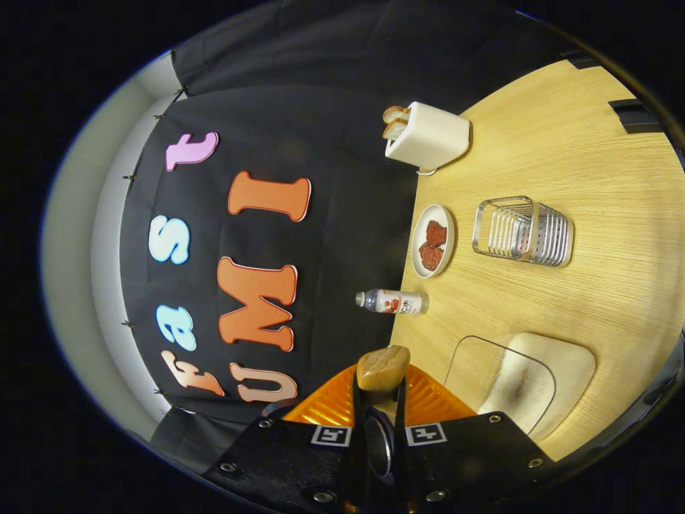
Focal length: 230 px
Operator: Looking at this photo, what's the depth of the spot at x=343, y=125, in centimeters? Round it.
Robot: 70 cm
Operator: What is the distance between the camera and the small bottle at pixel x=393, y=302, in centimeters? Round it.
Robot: 55 cm
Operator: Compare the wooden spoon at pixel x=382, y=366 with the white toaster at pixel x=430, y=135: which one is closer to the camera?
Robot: the wooden spoon
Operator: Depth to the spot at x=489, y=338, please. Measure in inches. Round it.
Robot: 12 in
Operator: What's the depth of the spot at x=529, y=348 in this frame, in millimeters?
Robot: 202 mm
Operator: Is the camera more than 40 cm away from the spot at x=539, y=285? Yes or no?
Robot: no
